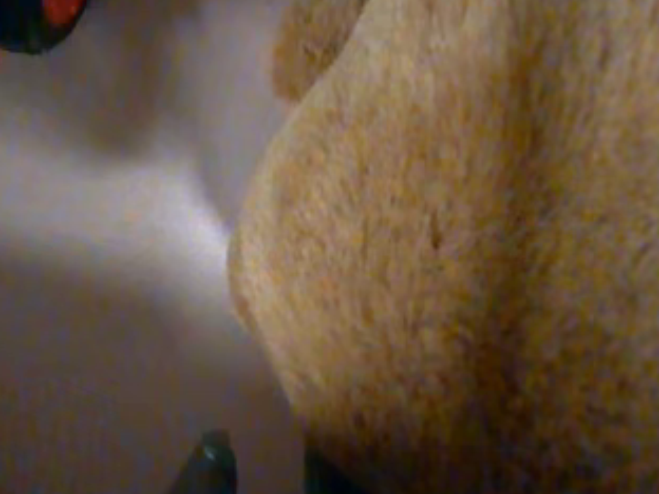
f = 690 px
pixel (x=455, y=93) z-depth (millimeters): 84
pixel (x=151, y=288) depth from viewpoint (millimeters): 137
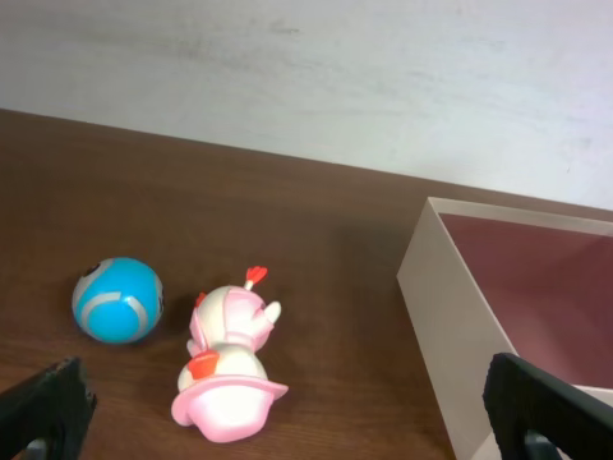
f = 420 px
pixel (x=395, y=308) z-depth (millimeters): 379
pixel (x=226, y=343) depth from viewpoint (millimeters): 258
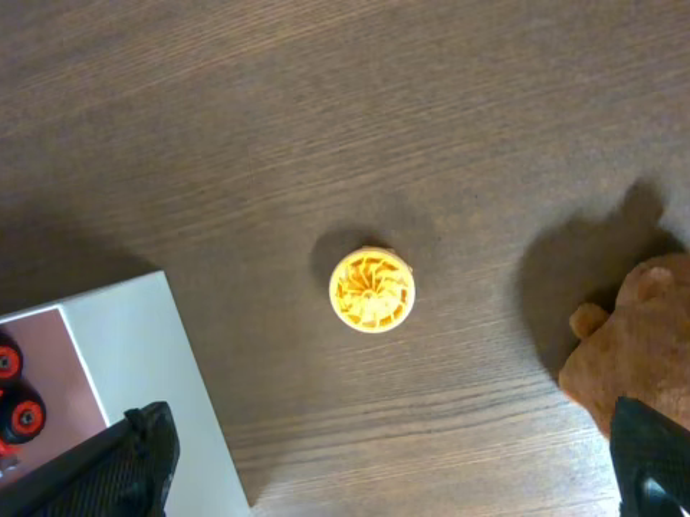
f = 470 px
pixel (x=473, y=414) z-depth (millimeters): 310
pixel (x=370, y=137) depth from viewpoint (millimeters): 293
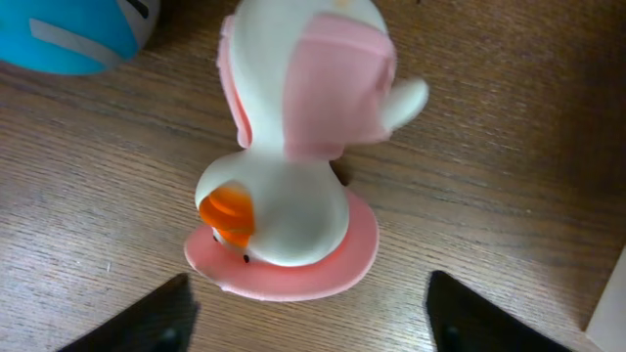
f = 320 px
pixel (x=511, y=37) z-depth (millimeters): 131
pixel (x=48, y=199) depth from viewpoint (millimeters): 143
